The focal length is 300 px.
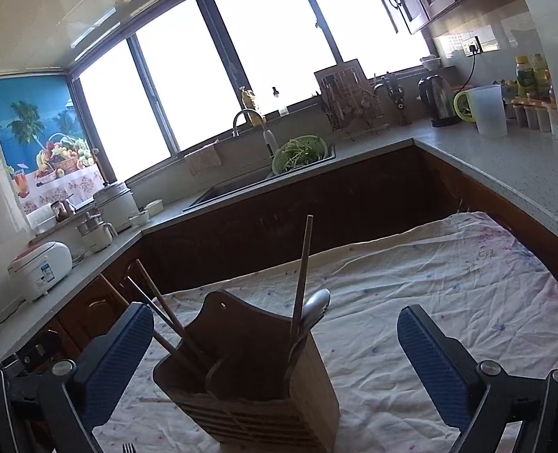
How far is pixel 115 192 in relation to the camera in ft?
4.830

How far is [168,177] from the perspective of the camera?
1766mm

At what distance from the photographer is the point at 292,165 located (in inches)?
53.73

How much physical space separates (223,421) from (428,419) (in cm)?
19.2

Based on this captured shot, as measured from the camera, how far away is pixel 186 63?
5.144ft

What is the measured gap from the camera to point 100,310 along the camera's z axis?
100.6 cm

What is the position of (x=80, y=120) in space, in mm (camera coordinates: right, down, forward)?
(-1405, -742, 1649)

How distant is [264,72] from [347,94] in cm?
54.0

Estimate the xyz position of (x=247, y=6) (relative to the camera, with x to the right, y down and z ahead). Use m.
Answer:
(-0.184, -1.312, 1.404)

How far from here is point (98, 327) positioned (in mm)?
972

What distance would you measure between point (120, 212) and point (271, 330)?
1564 millimetres

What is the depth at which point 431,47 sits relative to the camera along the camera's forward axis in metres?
1.367

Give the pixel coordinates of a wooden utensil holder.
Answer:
(267,395)

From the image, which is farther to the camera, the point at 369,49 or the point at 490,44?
the point at 369,49

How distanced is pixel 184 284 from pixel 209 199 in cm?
47.5

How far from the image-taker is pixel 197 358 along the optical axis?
26.6cm

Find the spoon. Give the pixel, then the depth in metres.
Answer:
[314, 306], 0.227 metres

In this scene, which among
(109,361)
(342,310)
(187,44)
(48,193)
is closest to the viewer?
(109,361)

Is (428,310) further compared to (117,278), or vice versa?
(117,278)

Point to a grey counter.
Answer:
[555,177]
